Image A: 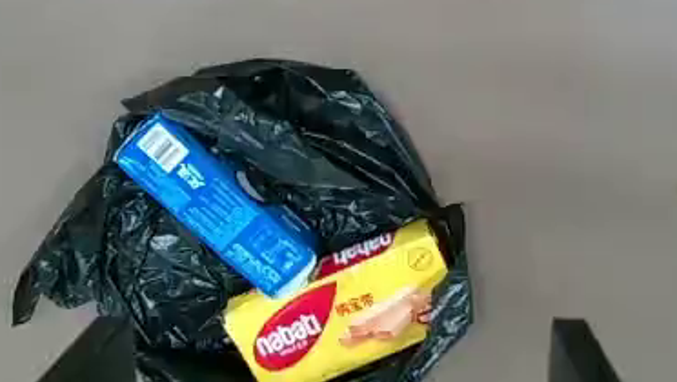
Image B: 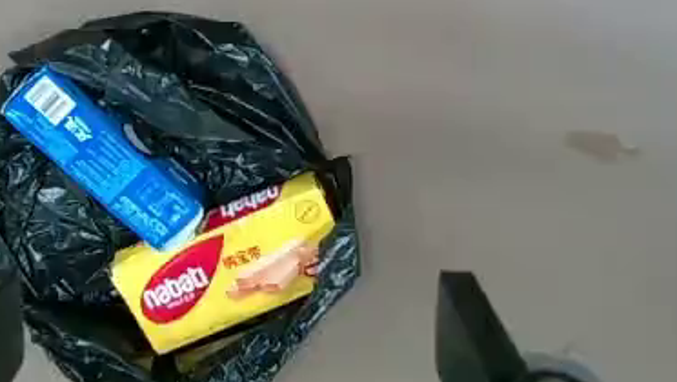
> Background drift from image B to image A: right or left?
right
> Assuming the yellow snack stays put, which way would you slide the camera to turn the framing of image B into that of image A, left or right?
left
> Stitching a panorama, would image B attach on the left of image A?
no
